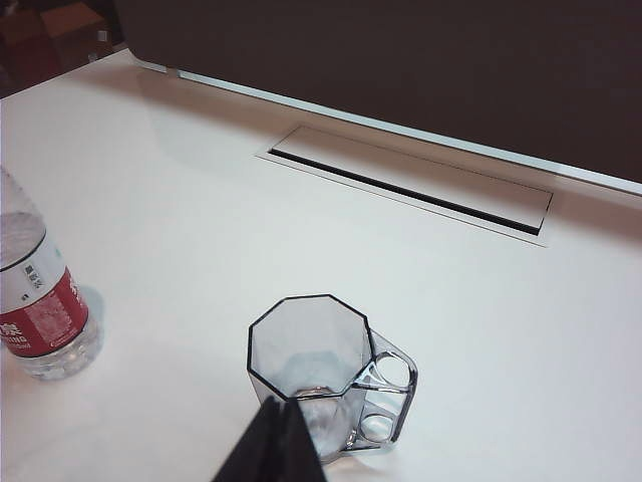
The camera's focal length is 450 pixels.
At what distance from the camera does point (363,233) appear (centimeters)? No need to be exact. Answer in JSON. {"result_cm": 52}
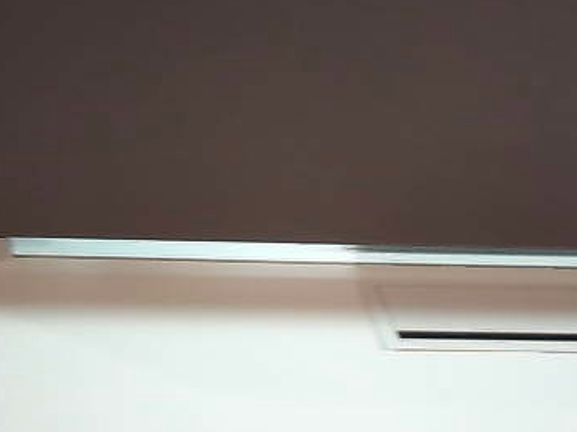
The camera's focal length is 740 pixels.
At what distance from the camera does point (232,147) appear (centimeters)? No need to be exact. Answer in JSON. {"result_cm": 61}
